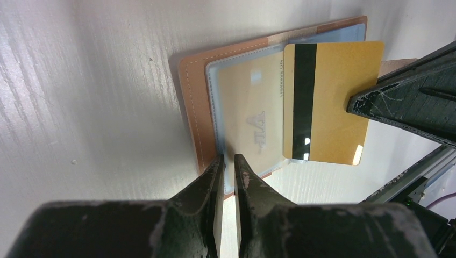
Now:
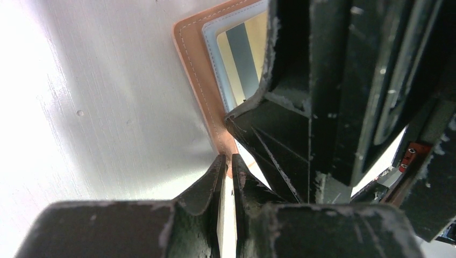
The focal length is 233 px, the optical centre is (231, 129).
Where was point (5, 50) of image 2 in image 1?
[9, 113]
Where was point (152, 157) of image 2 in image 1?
[141, 194]
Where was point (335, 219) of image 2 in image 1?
on the gripper
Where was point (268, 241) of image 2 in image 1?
on the gripper
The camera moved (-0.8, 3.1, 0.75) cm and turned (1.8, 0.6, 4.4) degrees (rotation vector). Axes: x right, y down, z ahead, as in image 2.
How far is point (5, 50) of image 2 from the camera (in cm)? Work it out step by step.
Same point in image 1: (9, 113)
Lens distortion: small
With the camera's turn undone = (9, 113) rotated by (-1.8, -0.6, -4.4) degrees = (4, 138)
Parallax in y = 138 − 50 = 88 px
Pixels from centre = 138 − 129 = 9 px
Depth = (focal length × move down − pixels from centre × move ahead) / parallax = (233 × 3.1 − 9 × 0.75) / 88 = (722.3 − 6.75) / 88 = 715.55 / 88 = 8.1 cm
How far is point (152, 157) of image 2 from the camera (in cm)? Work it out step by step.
Same point in image 1: (141, 194)
Lens distortion: small
With the camera's turn undone = (141, 194) rotated by (-1.8, -0.6, -4.4) degrees = (143, 209)
Parallax in y = 209 − 157 = 52 px
Pixels from centre = 209 − 129 = 80 px
Depth = (focal length × move down − pixels from centre × move ahead) / parallax = (233 × 3.1 − 80 × 0.75) / 52 = (722.3 − 60) / 52 = 662.3 / 52 = 12.7 cm
